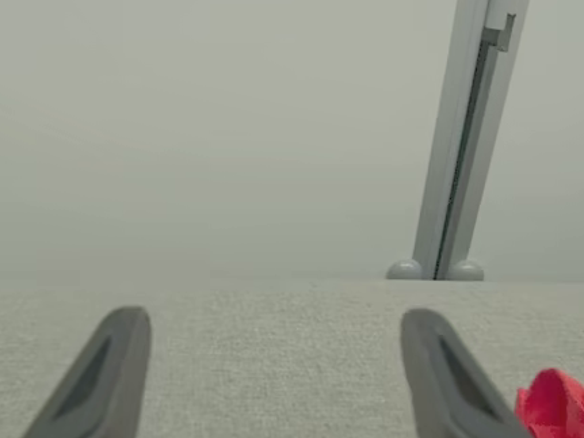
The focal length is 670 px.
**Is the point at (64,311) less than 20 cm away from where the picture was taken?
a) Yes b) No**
b

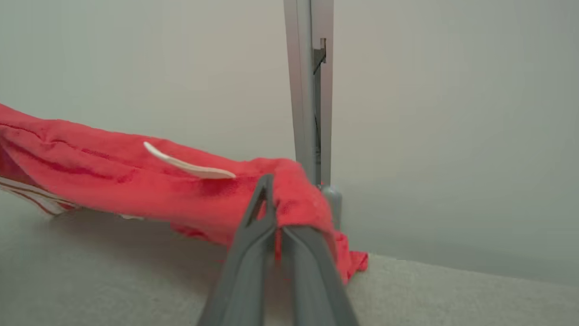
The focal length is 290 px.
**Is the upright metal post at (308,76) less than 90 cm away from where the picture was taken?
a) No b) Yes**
b

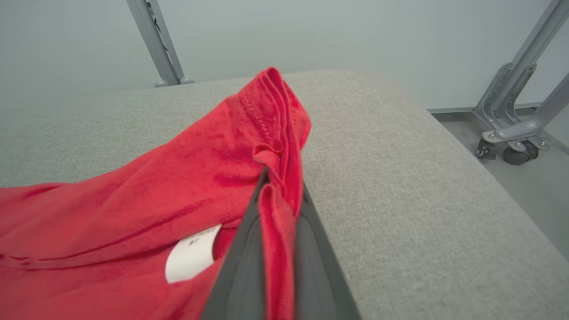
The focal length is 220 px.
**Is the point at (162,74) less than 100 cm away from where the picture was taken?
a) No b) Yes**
b

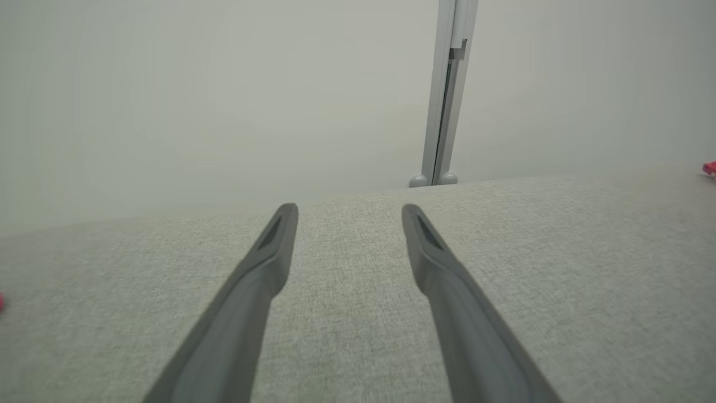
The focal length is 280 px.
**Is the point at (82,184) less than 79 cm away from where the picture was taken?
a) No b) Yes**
b

